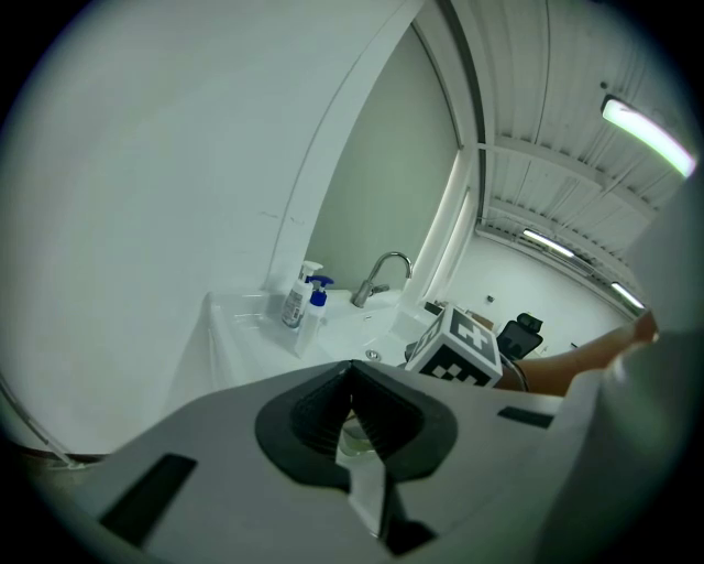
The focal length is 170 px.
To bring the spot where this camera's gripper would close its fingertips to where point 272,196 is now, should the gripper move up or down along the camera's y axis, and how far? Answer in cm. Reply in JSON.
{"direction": "up", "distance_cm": 23.9}

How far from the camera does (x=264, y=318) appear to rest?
14.76 inches

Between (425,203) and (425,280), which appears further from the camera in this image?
(425,280)

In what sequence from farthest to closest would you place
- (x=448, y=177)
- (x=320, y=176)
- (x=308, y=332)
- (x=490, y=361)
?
(x=448, y=177)
(x=320, y=176)
(x=308, y=332)
(x=490, y=361)

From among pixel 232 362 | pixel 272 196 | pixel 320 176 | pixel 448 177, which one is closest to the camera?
pixel 232 362

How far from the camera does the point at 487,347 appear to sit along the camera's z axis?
120mm

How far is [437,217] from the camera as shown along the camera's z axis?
1618 mm

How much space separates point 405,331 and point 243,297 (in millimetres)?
729

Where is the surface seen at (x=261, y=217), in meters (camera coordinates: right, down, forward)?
(-0.200, -0.139, 0.327)

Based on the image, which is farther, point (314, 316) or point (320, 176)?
point (320, 176)

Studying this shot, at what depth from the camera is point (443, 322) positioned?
0.132 meters

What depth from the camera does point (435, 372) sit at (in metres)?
0.120

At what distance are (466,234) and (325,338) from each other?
11.418 ft

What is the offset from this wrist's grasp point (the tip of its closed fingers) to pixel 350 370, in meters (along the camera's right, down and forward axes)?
(-0.009, 0.003, -0.014)

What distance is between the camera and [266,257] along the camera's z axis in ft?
1.233

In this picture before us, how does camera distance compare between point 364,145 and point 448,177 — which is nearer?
point 364,145

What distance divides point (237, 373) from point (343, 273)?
0.749 m

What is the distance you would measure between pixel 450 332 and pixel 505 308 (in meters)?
5.080

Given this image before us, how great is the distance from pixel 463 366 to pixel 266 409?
0.448 feet

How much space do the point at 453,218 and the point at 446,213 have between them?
10.7 cm

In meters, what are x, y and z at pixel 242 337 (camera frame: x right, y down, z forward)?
(-0.219, 0.114, 0.288)

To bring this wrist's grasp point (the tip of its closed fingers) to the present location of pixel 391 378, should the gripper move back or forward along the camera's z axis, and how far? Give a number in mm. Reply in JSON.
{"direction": "back", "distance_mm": 30}

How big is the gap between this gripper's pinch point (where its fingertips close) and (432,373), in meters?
0.065

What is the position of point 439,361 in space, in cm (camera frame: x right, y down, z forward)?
(7.1, 6.6, 11.8)

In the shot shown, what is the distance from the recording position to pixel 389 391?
68 mm

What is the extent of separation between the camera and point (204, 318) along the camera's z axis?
302 millimetres

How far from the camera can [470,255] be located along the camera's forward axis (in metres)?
3.771
